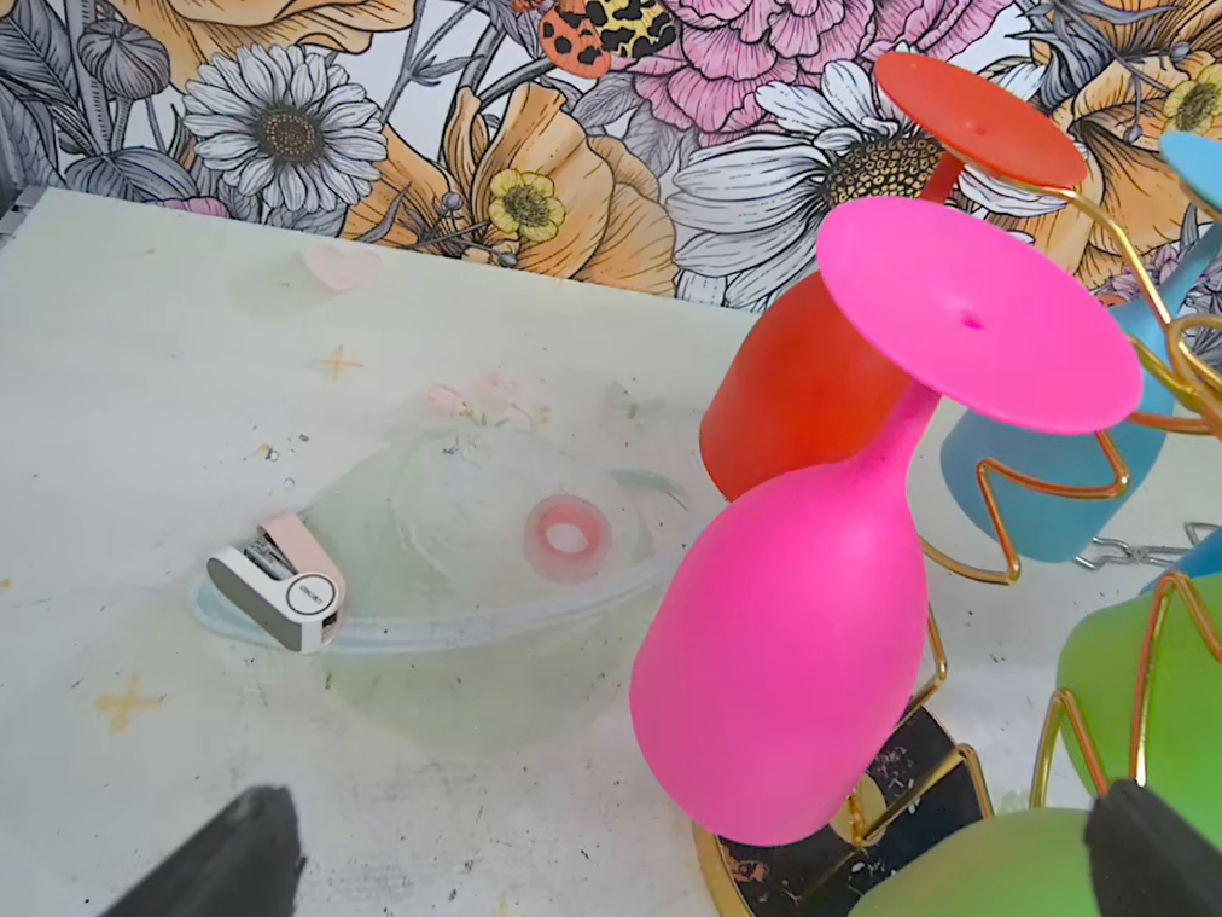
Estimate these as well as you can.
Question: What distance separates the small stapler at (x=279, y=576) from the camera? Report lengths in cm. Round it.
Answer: 38cm

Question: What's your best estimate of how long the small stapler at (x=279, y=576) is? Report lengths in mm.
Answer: 60mm

